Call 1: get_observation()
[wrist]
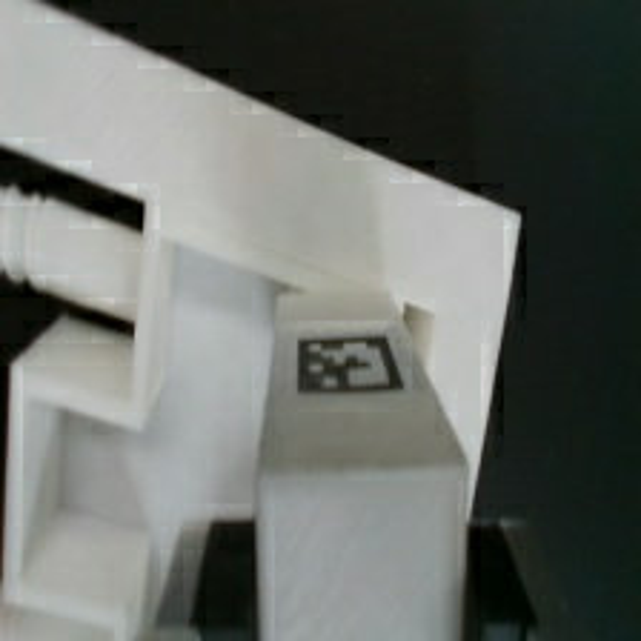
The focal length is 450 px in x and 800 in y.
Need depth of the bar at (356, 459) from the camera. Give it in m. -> 0.07 m.
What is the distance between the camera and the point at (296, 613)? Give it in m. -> 0.07 m.
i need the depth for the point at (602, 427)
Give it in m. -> 0.17 m.
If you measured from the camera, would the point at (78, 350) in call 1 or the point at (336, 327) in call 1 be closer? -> The point at (336, 327) in call 1.
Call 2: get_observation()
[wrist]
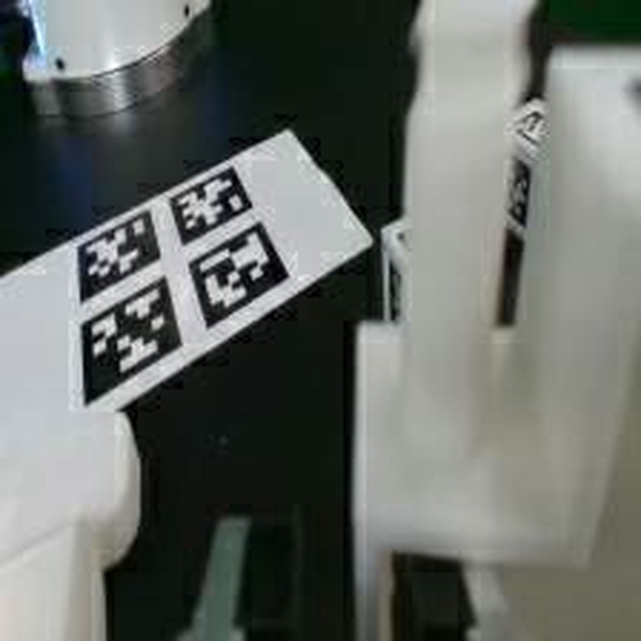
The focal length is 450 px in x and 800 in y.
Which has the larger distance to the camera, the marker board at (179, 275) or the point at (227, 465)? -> The marker board at (179, 275).
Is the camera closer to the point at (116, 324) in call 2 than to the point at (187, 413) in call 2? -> No.
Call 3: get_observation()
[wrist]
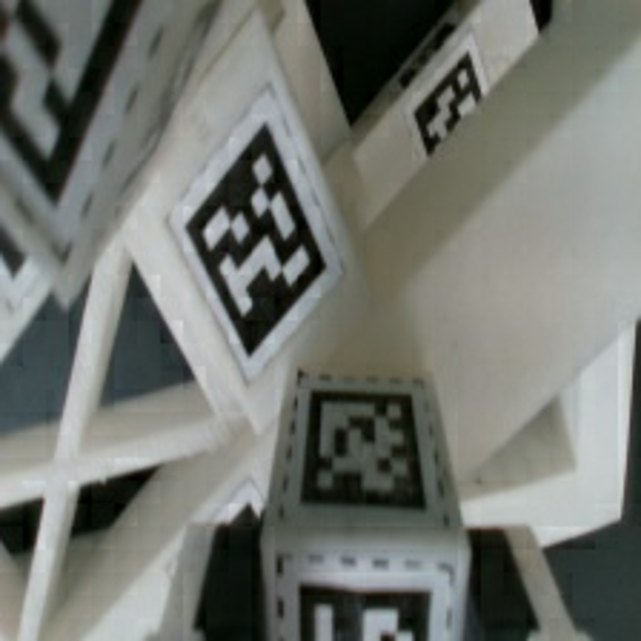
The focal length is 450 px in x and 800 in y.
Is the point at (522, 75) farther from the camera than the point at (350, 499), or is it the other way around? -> The point at (522, 75).
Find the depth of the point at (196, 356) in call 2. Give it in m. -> 0.23 m.
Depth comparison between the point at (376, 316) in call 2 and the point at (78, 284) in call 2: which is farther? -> The point at (78, 284) in call 2.
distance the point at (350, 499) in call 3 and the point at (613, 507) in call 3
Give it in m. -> 0.15 m.
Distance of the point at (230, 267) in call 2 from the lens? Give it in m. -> 0.27 m.
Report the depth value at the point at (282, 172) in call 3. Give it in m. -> 0.08 m.
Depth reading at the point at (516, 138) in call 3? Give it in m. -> 0.08 m.
